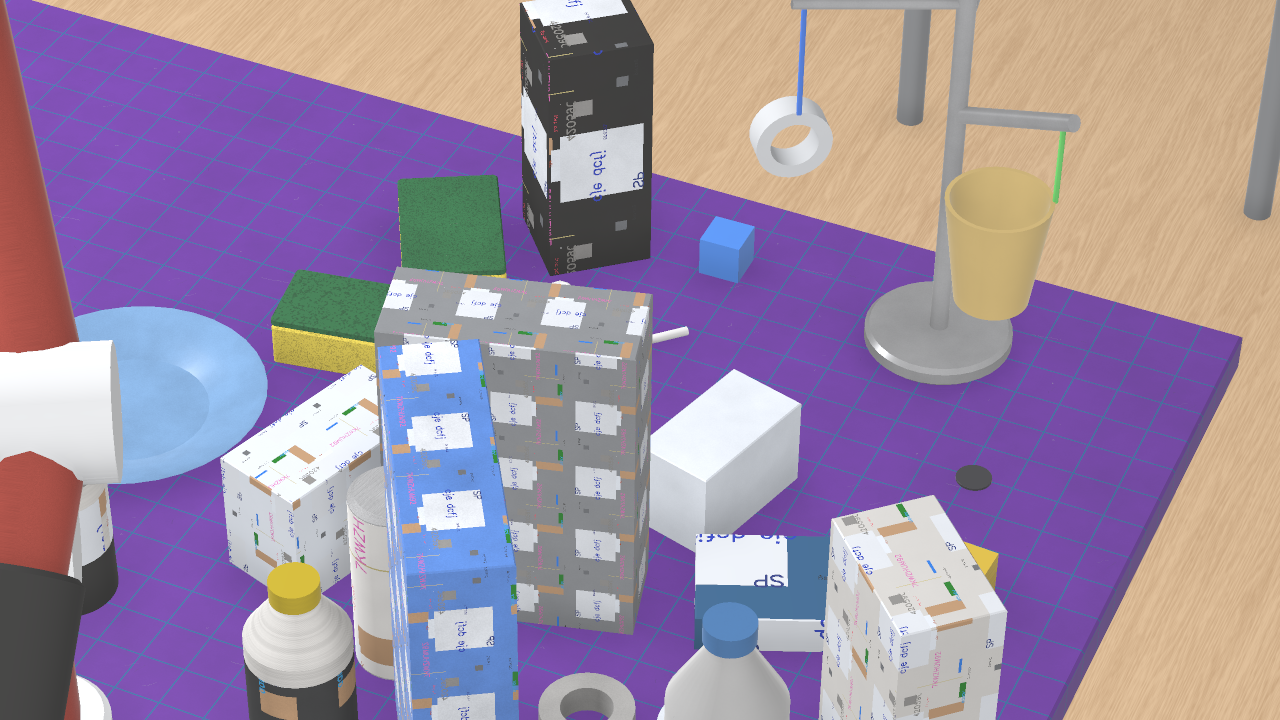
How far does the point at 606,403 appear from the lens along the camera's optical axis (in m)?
1.951

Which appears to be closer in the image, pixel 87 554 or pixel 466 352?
pixel 466 352

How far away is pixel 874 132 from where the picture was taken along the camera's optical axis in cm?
353.6

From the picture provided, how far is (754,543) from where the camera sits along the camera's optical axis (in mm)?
2092

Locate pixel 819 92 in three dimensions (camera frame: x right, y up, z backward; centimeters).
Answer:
(19.1, 28.5, -359.1)

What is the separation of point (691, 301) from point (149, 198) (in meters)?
0.402

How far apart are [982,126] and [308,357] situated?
1.440 meters

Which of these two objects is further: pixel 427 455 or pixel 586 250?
pixel 586 250

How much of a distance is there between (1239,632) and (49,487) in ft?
5.566

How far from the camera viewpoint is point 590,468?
6.511 feet

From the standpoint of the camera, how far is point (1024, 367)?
89.34 inches

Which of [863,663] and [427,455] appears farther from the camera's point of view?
[863,663]

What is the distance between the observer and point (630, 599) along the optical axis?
2047 mm

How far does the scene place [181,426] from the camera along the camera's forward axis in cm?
220.7

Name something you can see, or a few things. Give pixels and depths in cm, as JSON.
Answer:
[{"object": "sponge", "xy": [452, 225], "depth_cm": 233.0}, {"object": "box", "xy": [447, 537], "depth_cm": 172.7}]

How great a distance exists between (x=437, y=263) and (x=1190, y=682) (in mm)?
937

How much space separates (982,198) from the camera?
216.7 cm

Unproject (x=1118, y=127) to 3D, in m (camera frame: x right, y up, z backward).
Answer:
(0.504, 0.245, -3.548)
